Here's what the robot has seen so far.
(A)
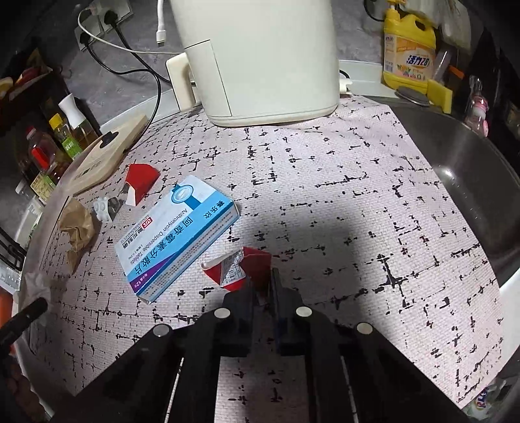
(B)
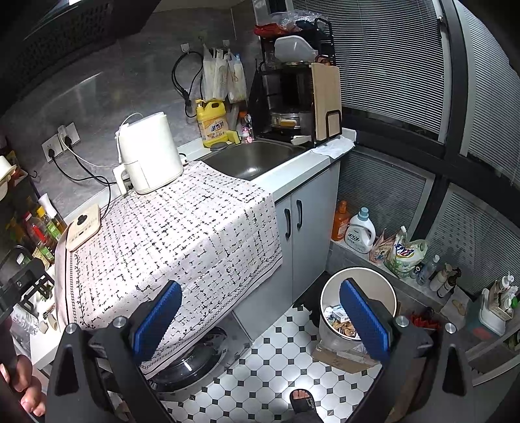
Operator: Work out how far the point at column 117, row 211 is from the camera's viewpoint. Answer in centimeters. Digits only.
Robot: 59.0
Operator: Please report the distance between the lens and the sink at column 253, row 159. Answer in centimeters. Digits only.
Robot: 92.4
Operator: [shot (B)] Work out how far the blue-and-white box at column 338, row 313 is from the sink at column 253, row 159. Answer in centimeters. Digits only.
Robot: 76.4
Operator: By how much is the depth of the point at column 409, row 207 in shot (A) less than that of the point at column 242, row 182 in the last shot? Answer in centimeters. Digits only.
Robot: 44.7
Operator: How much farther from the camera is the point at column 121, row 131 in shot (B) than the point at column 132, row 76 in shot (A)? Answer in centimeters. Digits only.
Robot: 16.4
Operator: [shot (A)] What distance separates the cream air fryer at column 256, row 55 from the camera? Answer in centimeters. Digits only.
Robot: 15.9
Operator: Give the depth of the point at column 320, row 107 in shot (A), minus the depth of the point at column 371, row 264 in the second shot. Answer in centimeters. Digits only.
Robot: -72.9
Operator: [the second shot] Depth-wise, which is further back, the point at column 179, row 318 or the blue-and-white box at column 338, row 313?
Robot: blue-and-white box at column 338, row 313
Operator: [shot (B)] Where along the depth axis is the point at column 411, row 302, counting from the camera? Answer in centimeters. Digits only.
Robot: 80.6
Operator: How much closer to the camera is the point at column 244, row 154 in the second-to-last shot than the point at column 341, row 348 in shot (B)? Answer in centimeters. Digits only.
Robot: 31.5
